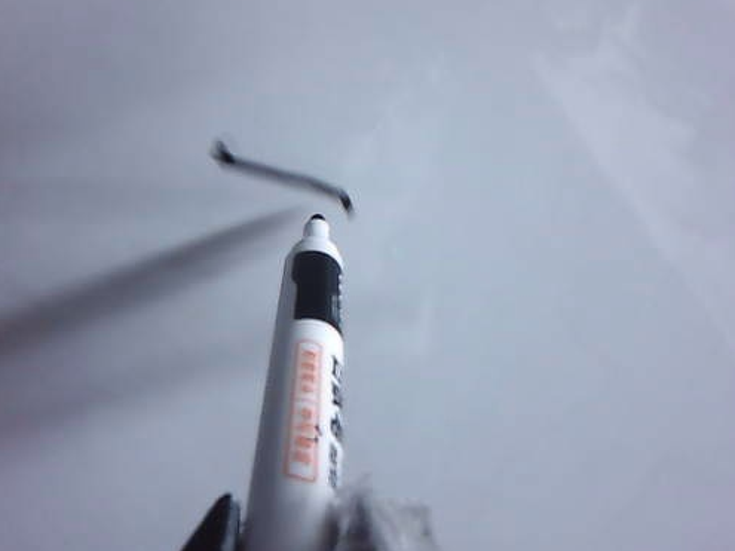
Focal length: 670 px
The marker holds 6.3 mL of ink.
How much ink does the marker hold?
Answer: The marker holds 6.3 mL of ink.
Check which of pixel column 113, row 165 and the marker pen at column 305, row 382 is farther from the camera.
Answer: pixel column 113, row 165
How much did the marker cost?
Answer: Can't tell from the photo.
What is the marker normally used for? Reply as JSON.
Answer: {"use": "writing or drawing"}
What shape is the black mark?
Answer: It is a short, slanting line with a small bend at its right end.
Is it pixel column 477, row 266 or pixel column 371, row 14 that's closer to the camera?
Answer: pixel column 371, row 14
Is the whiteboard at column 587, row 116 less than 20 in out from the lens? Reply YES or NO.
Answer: YES
